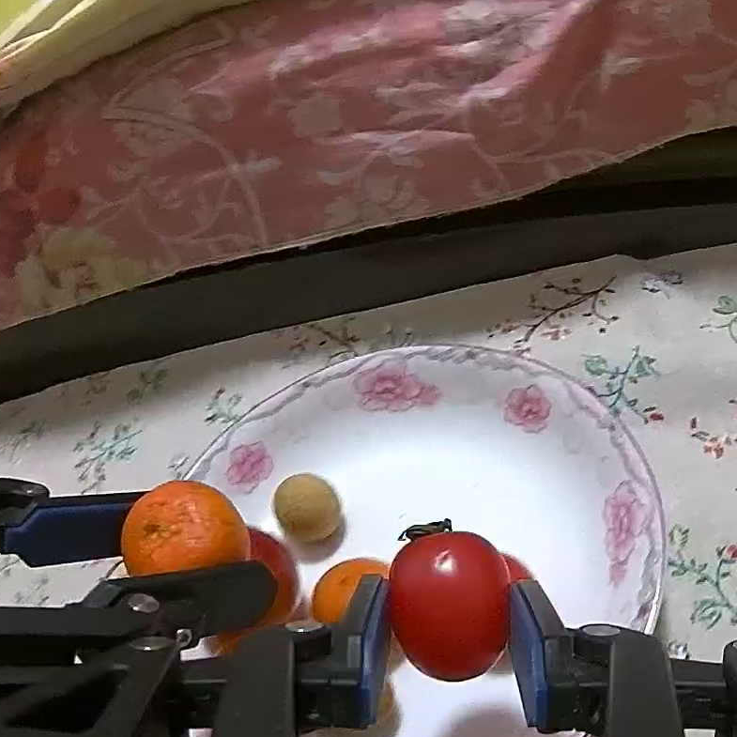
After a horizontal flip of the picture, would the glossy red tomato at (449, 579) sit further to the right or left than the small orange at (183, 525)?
left
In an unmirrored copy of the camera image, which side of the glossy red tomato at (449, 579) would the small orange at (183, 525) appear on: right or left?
left
